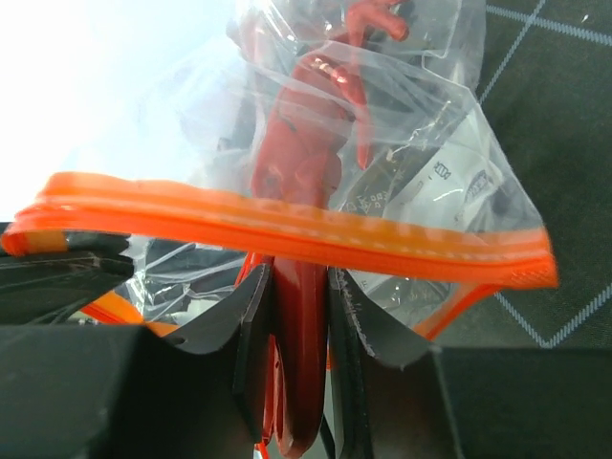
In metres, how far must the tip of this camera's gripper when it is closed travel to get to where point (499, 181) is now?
0.10

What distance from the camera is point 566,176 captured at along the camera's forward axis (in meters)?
0.15

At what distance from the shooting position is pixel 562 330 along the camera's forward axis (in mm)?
149

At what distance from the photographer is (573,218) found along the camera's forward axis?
150mm

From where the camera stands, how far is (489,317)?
179mm

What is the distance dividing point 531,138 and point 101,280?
180 millimetres

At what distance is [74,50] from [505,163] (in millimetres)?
597

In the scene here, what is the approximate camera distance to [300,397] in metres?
0.11

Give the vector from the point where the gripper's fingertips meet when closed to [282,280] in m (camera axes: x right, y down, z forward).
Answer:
(-0.005, -0.001, -0.029)

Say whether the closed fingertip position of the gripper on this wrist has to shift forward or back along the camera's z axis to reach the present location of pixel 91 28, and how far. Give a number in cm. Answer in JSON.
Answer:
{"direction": "forward", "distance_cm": 37.0}

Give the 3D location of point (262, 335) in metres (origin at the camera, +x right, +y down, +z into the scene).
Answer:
(-0.013, 0.030, 0.104)

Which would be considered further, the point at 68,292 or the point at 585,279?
the point at 585,279

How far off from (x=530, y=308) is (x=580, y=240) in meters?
0.04

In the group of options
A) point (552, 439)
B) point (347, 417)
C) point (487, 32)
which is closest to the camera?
point (552, 439)

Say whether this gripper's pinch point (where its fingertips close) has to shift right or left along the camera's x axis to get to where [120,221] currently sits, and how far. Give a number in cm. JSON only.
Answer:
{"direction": "left", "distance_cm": 3.8}

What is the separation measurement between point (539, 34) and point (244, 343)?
0.19 metres

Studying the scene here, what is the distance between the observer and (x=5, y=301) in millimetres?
97

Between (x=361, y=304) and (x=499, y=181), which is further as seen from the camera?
(x=499, y=181)

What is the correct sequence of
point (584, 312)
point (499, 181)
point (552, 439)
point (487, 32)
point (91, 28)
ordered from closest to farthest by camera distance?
1. point (552, 439)
2. point (584, 312)
3. point (499, 181)
4. point (487, 32)
5. point (91, 28)

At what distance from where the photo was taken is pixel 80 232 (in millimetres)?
96

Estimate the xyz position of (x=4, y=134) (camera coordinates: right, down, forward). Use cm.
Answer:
(-46.0, -14.4, 56.2)

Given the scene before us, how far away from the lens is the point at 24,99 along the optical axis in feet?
1.78

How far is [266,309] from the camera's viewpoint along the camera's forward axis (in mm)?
110

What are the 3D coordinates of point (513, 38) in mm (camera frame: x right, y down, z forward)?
(101, -93, 181)

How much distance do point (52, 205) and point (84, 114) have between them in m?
0.60

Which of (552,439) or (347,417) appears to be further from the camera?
(347,417)

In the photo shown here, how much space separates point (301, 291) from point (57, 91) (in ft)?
2.00
